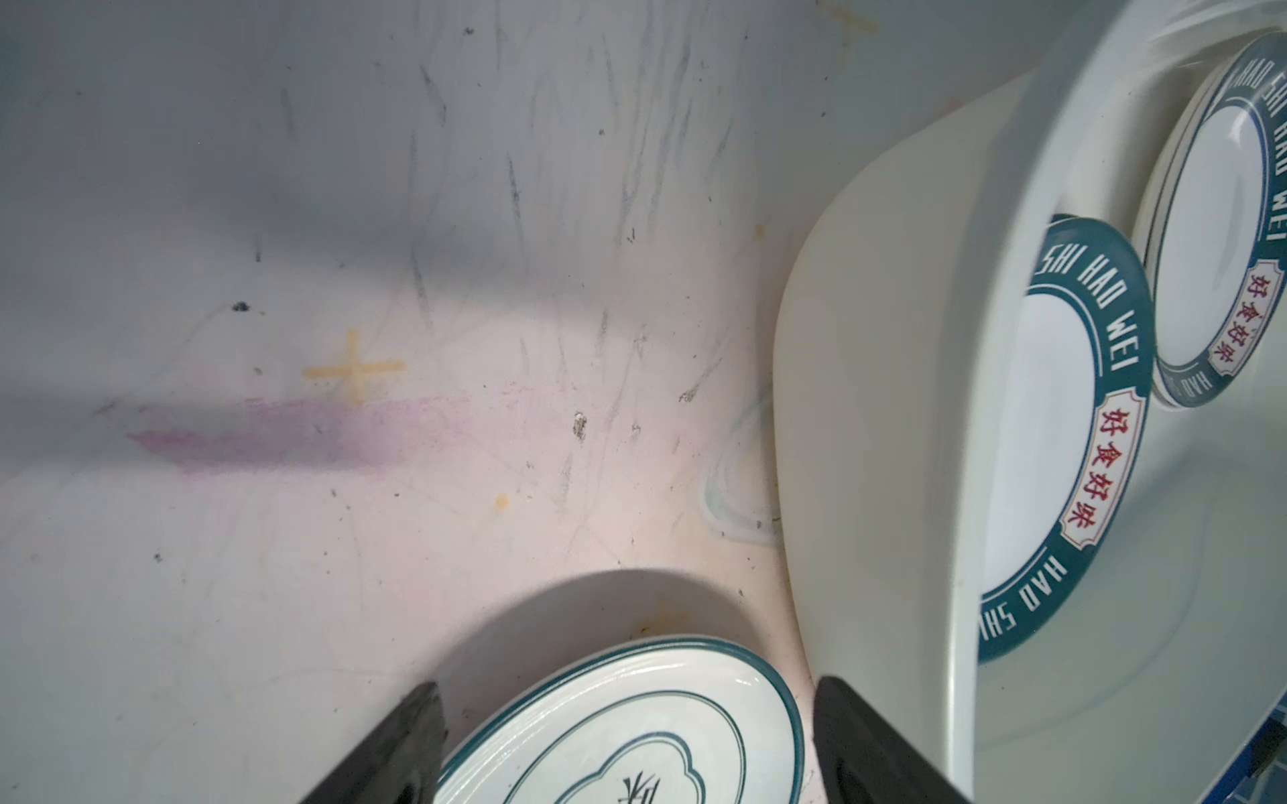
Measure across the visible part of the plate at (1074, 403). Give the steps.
True size ≈ 17.7 cm
Edge pixels: (1026, 638), (1111, 227)
Size in pixels = sqrt((1111 - 1026)^2 + (638 - 227)^2) = 420 px
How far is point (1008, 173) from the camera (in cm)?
7.9
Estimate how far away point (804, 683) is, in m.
0.23
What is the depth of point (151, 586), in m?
0.11
